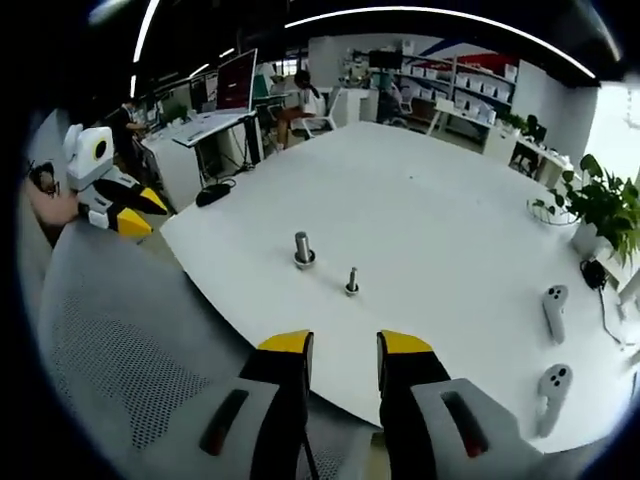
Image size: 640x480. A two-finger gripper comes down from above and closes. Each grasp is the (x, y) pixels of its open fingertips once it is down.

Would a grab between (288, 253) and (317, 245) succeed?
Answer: Yes

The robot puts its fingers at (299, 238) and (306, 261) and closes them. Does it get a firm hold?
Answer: Yes

